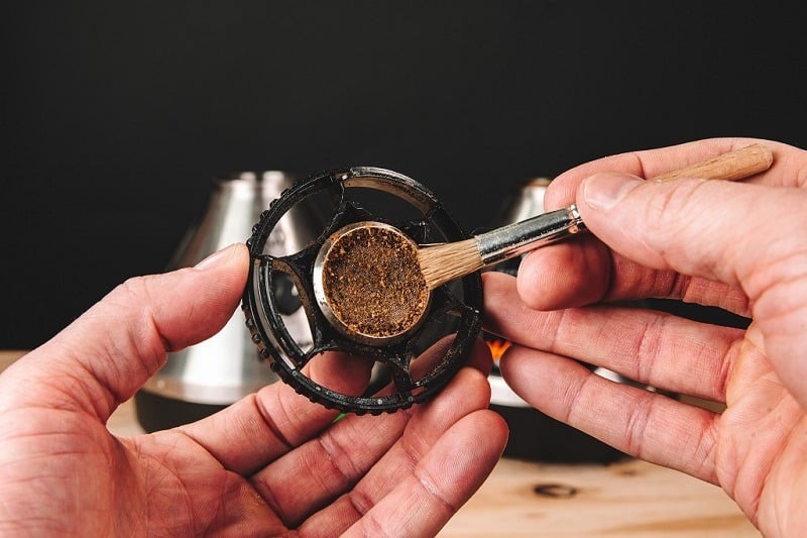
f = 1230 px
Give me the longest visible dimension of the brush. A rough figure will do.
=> About 11cm
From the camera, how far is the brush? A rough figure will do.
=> About 38cm
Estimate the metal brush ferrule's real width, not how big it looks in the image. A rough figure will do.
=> About 1cm
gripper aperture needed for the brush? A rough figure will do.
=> About 1cm
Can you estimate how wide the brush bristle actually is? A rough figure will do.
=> About 1cm
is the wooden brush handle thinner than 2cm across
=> Yes
